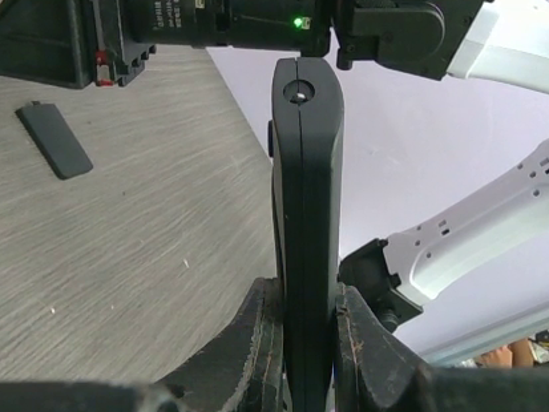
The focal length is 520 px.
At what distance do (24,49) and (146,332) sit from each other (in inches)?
7.99

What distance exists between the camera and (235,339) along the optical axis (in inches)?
3.83

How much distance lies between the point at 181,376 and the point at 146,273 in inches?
13.87

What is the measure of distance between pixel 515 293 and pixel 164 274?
60.9 cm

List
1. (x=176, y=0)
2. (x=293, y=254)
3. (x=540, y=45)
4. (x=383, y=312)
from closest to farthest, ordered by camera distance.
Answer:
(x=293, y=254), (x=176, y=0), (x=540, y=45), (x=383, y=312)

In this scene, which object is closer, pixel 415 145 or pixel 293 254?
pixel 293 254

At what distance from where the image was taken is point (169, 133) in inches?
22.09

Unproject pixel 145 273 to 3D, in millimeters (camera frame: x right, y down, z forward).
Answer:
(-101, 53, 419)

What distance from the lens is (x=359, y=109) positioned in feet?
2.602

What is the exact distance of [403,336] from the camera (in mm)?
871

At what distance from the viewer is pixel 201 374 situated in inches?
3.16

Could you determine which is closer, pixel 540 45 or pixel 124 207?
pixel 540 45

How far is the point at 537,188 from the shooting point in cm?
42.4

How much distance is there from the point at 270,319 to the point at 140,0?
0.233m

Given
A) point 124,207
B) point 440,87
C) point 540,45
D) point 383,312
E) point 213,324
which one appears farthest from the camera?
point 440,87

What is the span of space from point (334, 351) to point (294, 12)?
0.722 ft

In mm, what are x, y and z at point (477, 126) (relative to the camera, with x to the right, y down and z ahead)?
(306, -119, 765)

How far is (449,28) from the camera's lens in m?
0.292

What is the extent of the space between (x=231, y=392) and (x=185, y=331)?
371 mm

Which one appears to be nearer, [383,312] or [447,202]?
[383,312]

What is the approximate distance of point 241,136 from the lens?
746 mm

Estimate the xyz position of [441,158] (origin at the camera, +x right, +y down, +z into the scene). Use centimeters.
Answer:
(25.8, -7.3, 78.9)

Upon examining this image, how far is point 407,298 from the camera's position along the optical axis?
1.619ft
